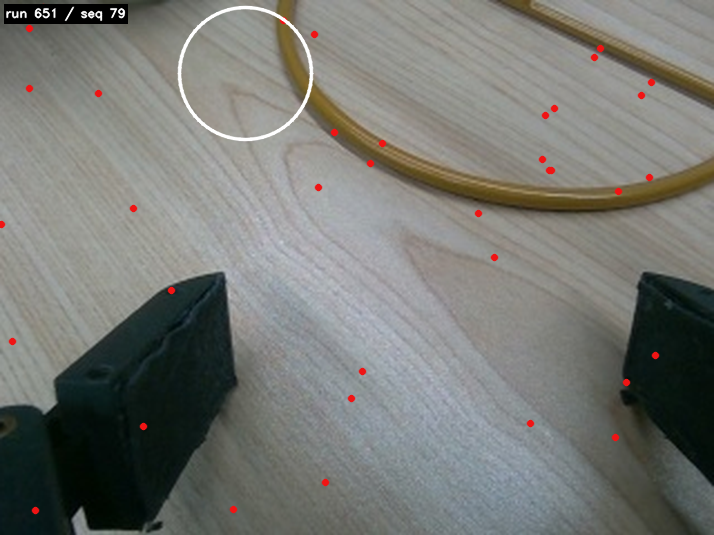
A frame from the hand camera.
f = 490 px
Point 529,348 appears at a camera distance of eleven centimetres.
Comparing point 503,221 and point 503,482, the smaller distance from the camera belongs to point 503,482.
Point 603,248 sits twelve centimetres from the camera.
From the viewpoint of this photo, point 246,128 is fifteen centimetres away.
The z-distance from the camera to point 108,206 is thirteen centimetres.
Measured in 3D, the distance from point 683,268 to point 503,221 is five centimetres.
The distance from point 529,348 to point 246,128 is ten centimetres.
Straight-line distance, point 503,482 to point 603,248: six centimetres.
